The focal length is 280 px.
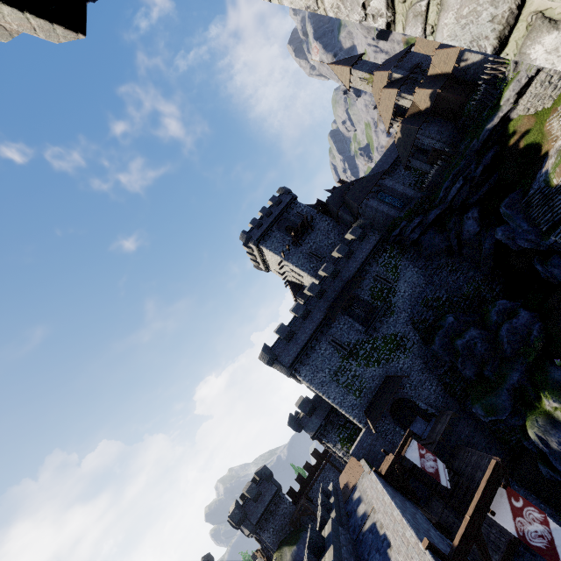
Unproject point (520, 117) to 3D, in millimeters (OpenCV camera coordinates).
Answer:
(22649, -15445, 26500)

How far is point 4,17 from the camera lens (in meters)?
2.78

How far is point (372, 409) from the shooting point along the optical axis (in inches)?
1080

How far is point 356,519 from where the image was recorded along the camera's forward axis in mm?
18250

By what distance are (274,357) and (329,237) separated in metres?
20.5

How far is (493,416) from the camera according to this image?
73.3 feet

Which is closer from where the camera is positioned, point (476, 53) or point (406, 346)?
point (406, 346)

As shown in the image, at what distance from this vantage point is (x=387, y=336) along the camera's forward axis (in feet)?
98.8

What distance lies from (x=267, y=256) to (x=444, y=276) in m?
25.0

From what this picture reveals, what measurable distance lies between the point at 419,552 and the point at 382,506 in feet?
16.1

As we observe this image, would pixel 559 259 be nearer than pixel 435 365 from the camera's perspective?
Yes

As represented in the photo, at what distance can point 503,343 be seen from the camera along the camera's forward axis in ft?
78.3

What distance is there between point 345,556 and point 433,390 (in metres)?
18.5

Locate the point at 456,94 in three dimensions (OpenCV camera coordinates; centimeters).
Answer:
(2113, -2239, 3372)

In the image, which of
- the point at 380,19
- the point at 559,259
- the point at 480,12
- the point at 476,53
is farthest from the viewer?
the point at 476,53

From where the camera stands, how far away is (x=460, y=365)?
2542 centimetres

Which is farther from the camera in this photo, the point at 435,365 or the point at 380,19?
the point at 435,365

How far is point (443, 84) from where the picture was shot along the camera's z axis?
34.0 meters

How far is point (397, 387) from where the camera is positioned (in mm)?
27391

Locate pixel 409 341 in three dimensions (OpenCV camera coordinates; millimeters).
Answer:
(13648, 6431, 29609)

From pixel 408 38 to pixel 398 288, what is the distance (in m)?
82.6

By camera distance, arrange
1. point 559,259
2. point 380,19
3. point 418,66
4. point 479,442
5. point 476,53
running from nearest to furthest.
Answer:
point 380,19 < point 559,259 < point 479,442 < point 476,53 < point 418,66

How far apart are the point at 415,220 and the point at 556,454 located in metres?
23.6
